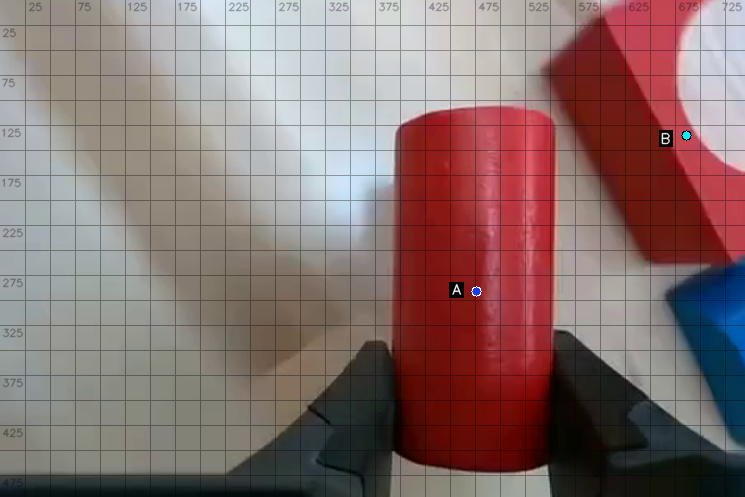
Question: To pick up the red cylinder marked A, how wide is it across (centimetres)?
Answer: 3 centimeters

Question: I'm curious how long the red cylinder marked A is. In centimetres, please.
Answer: 6 centimeters

